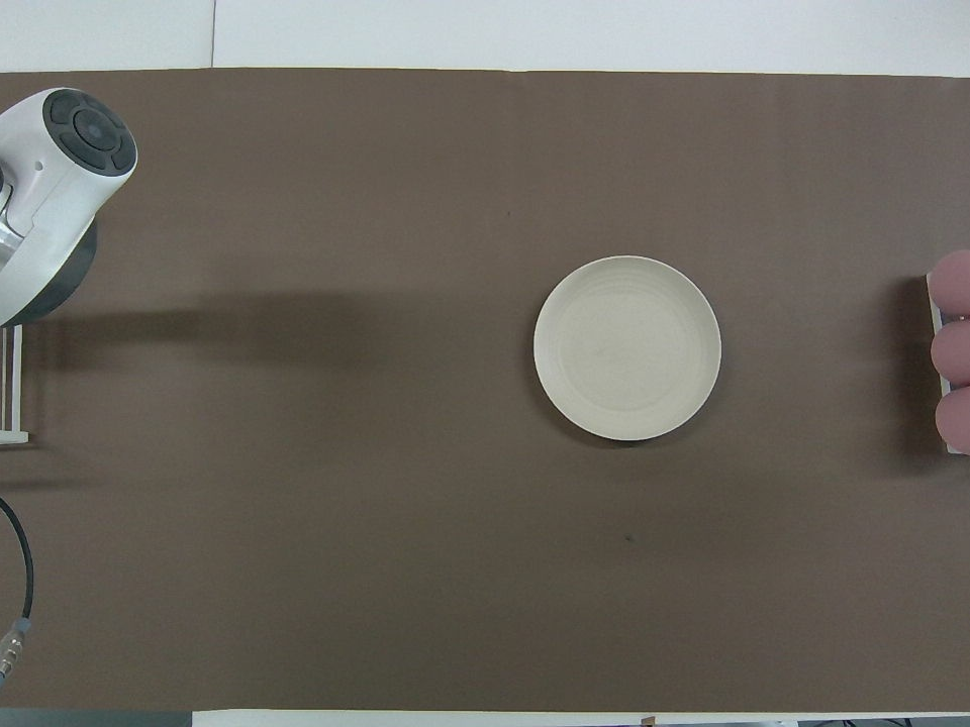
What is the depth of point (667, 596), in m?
0.82
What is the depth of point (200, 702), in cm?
80.8
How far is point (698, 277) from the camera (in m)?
0.87
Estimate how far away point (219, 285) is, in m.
0.87
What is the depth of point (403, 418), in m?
0.85
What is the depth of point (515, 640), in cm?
82.0
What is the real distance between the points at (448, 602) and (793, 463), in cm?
45.0
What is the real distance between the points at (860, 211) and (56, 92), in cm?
86.5
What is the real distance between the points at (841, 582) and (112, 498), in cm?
88.0
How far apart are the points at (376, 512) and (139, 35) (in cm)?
69.7
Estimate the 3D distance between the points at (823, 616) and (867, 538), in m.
0.11
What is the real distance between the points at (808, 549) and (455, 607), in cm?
43.1
